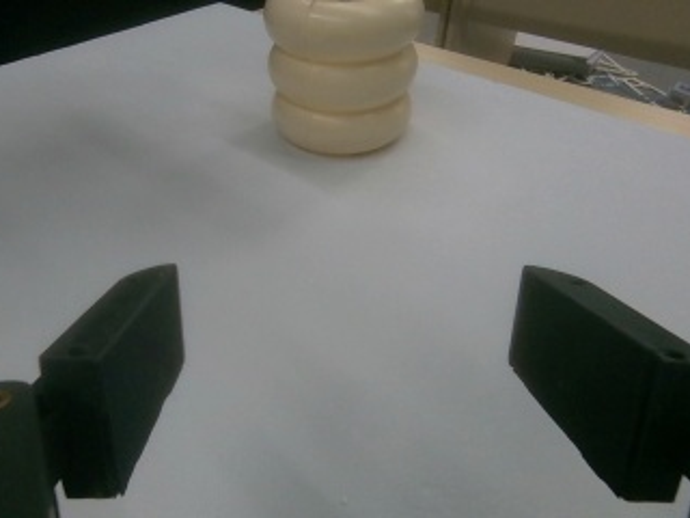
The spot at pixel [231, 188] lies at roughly 30.1 cm from the camera.
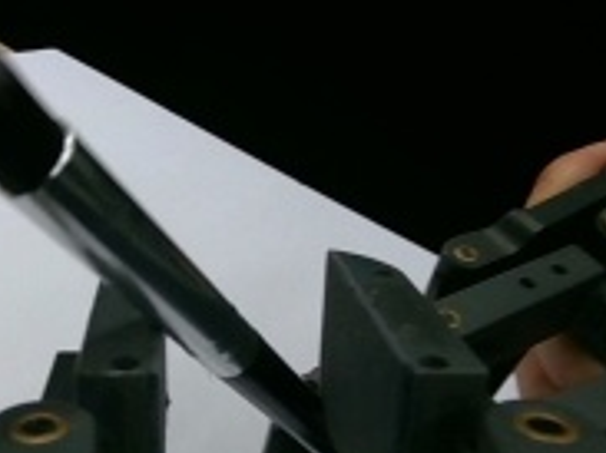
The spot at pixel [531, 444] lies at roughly 6.9 cm from the camera.
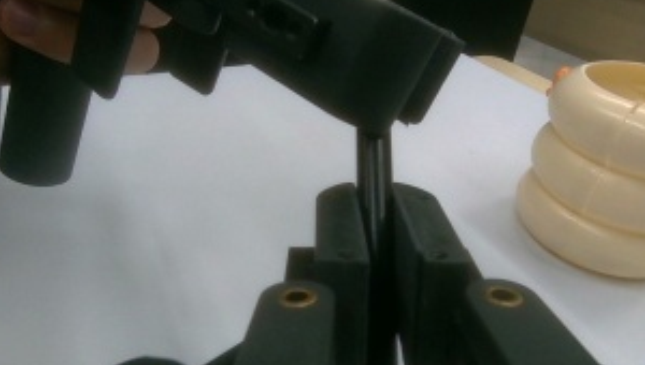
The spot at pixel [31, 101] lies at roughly 18.6 cm from the camera.
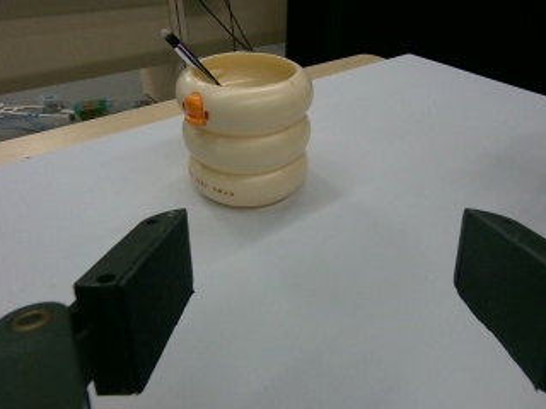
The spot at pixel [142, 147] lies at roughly 38.0 cm from the camera.
